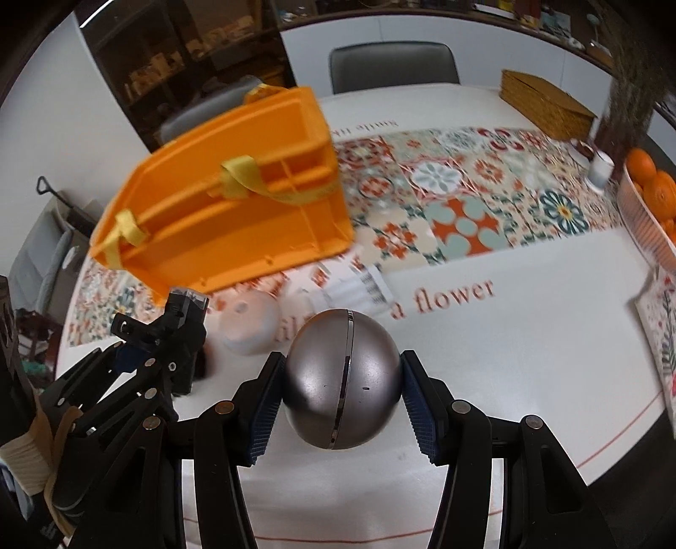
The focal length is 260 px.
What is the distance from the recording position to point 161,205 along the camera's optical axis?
180mm

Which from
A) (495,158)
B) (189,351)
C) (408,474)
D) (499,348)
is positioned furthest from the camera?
(495,158)

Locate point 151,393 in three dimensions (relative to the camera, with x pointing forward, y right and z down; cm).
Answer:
(8.6, -8.4, 4.5)

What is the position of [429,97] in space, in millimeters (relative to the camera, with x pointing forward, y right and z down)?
(491, 217, -483)

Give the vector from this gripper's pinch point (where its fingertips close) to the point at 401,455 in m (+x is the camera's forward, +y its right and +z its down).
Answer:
(0.061, 0.050, 0.106)

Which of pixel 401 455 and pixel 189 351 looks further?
pixel 401 455

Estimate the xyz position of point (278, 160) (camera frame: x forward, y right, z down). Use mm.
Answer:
(174, -48, -98)

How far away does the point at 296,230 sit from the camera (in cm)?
26.5

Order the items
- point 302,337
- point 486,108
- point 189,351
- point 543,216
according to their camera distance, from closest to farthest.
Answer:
1. point 302,337
2. point 189,351
3. point 543,216
4. point 486,108

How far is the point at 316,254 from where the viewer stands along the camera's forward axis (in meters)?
0.28

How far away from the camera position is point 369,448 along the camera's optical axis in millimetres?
198

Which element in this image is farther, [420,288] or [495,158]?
[495,158]

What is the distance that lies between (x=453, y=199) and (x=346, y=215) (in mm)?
148

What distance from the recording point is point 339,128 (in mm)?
453

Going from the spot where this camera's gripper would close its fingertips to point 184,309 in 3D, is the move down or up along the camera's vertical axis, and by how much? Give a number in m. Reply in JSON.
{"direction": "up", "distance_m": 0.025}

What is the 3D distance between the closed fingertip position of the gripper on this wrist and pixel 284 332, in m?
0.15

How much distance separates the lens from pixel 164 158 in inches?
11.11

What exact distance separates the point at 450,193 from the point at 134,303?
0.52m

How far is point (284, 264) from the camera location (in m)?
0.29

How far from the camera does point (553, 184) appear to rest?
0.30 metres

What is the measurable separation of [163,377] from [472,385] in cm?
24.1

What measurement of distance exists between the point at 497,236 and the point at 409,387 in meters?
0.26

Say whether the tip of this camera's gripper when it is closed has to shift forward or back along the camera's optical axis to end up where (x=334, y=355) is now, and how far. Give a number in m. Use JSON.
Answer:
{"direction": "back", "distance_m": 0.030}

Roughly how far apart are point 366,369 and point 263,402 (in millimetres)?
41

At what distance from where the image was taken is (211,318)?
29.0 cm

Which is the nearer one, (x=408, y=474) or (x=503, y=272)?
(x=408, y=474)

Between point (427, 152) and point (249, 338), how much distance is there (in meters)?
0.38
